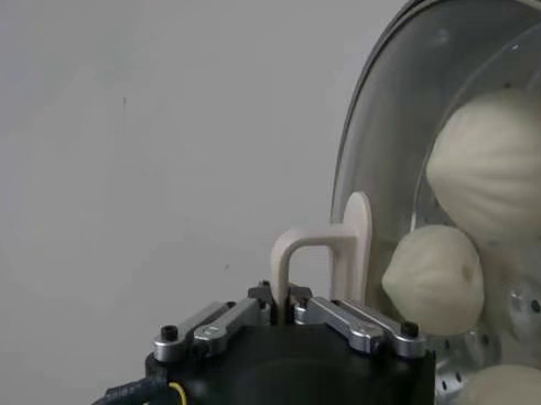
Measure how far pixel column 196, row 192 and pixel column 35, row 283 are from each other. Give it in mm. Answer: It's about 257 mm.
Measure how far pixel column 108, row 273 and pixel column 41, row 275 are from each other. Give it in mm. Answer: It's about 92 mm.
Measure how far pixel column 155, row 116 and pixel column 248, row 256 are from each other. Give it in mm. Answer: It's about 229 mm.
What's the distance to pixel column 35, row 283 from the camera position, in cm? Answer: That's 48.5 cm.
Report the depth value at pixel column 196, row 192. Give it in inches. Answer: 19.5 in, roughly.
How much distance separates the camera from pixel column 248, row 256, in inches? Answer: Pixel column 248, row 256 sits about 20.1 in away.
